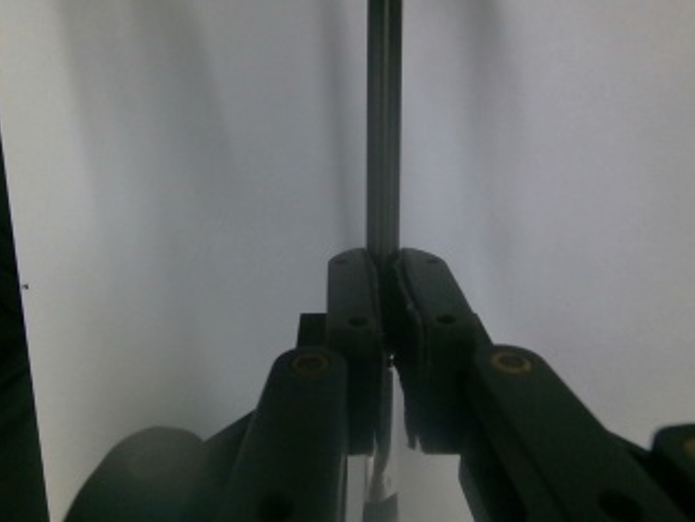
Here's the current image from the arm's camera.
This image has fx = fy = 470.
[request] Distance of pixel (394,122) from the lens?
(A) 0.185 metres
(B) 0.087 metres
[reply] (B)
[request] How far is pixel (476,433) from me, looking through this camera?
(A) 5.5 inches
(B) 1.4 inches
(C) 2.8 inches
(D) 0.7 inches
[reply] (C)
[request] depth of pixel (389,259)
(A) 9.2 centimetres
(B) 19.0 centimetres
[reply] (A)
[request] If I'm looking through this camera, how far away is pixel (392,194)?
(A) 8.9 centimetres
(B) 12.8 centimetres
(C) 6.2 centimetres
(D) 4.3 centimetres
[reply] (A)
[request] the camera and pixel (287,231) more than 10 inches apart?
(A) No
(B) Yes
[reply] (A)
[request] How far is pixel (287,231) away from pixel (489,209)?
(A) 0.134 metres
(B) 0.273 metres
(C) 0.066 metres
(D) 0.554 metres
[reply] (C)
